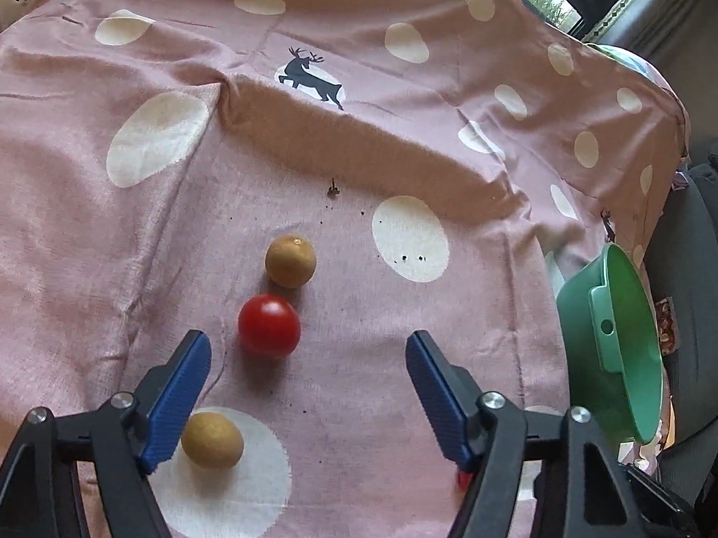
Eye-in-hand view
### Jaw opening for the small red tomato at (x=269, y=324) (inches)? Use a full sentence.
For the small red tomato at (x=269, y=324), the width is 1.1 inches.

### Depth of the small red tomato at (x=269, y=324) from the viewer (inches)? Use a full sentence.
The small red tomato at (x=269, y=324) is at a depth of 5.5 inches.

